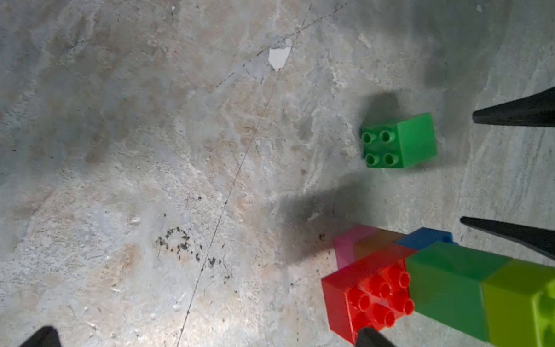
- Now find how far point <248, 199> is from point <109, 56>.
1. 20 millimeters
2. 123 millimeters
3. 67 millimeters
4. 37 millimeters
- 2. 123 millimeters
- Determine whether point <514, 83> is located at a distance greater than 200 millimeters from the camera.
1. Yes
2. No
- 1. Yes
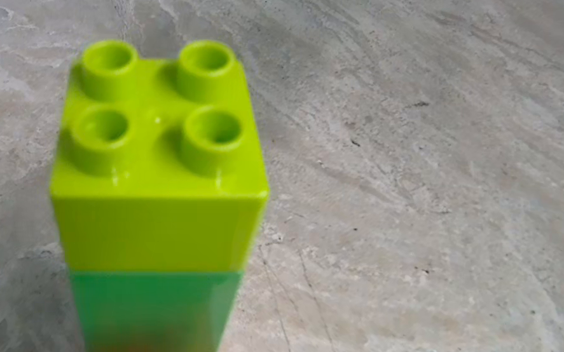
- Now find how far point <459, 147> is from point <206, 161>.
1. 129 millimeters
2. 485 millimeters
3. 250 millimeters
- 3. 250 millimeters
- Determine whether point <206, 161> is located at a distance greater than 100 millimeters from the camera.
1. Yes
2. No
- 2. No
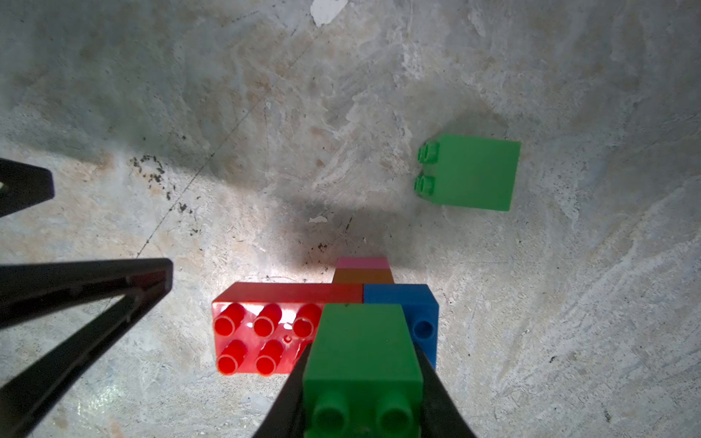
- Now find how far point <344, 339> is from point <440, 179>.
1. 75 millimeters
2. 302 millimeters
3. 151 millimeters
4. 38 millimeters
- 1. 75 millimeters
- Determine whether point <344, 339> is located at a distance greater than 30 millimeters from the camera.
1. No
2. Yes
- 2. Yes
